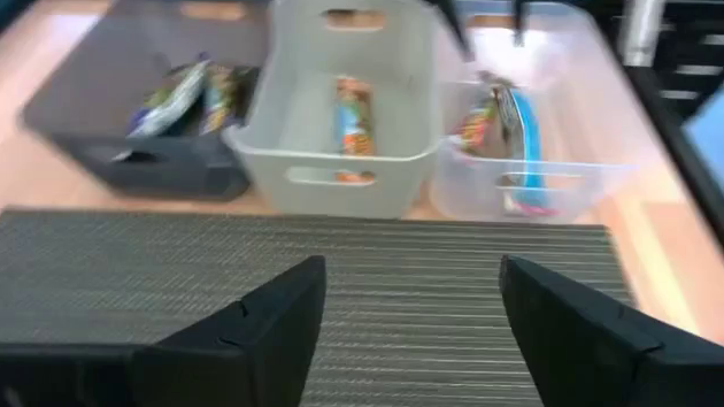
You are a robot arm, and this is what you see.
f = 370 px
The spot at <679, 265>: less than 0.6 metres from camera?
Yes

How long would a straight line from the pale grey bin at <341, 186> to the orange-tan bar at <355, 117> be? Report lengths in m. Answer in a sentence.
Going straight from the pale grey bin at <341, 186> to the orange-tan bar at <355, 117> covers 0.099 metres.

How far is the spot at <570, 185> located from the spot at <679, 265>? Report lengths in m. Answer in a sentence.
The direct distance between the spot at <570, 185> and the spot at <679, 265> works out to 0.119 metres.

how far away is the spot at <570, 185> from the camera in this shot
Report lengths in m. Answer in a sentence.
In camera coordinates, the spot at <570, 185> has a depth of 0.252 metres.

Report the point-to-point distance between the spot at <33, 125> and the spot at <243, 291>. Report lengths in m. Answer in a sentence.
Taking depth into account, the spot at <33, 125> and the spot at <243, 291> are 0.173 metres apart.

